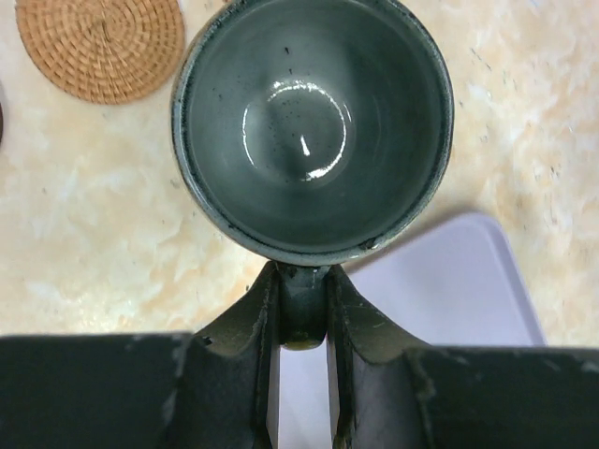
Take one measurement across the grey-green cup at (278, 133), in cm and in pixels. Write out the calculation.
Real size ≈ 8.1 cm
Edge pixels: (172, 133), (451, 133)
Size in the image = 451 - 172 = 279 px
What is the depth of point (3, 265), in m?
0.235
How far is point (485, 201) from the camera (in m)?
0.298
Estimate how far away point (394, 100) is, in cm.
12.0
